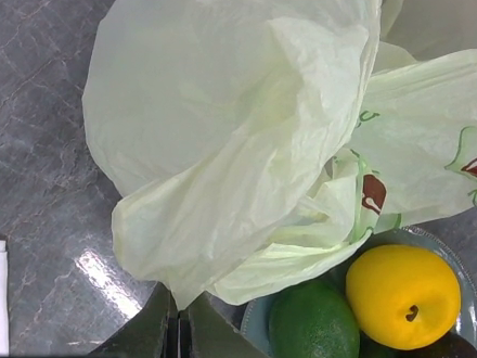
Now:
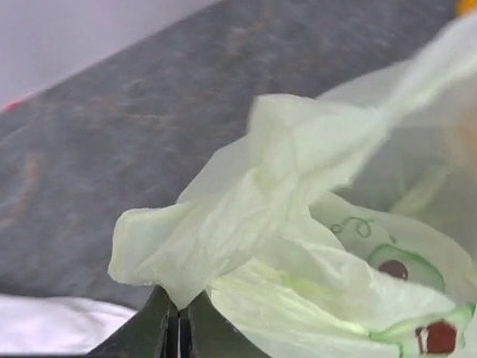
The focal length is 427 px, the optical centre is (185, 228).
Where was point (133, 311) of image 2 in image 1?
out of view
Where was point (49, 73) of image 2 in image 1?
out of view
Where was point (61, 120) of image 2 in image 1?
out of view
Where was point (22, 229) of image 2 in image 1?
out of view
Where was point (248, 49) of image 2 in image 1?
out of view
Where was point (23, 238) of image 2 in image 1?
out of view
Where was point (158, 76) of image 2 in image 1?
out of view
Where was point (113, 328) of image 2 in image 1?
out of view
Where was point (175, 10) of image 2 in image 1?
out of view
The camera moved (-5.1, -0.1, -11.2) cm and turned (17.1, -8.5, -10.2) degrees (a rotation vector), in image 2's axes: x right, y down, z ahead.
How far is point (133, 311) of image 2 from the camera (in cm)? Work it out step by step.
In image 1: out of view, so can't triangulate
Depth by eye ≈ 44.0 cm
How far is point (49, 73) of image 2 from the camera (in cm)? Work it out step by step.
In image 1: out of view, so can't triangulate
Depth by eye ≈ 46.8 cm
